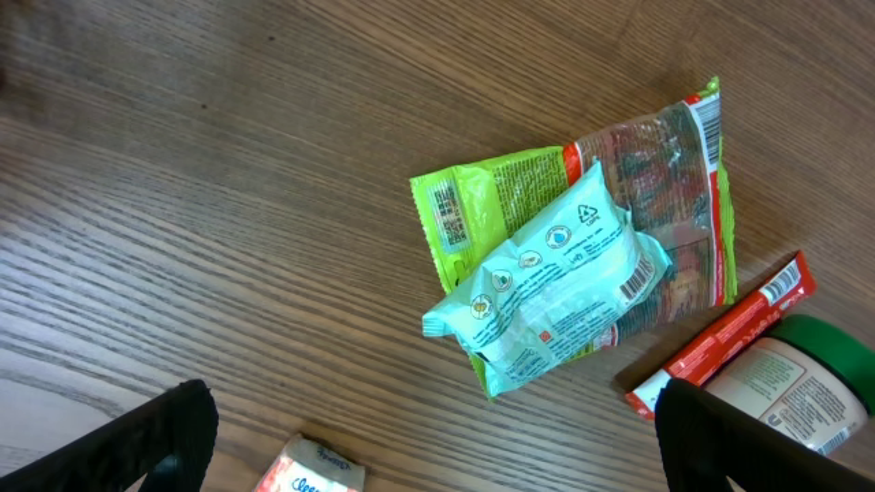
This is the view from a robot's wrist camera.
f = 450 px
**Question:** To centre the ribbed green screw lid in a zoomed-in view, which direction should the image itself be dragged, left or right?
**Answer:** Left

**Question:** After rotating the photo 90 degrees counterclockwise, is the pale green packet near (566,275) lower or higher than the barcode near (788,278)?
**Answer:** Lower

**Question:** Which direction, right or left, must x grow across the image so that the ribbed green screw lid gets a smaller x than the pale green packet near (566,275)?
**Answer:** Left

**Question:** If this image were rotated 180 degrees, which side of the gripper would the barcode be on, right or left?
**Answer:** Left

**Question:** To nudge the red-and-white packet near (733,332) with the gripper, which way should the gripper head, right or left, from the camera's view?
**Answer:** Right

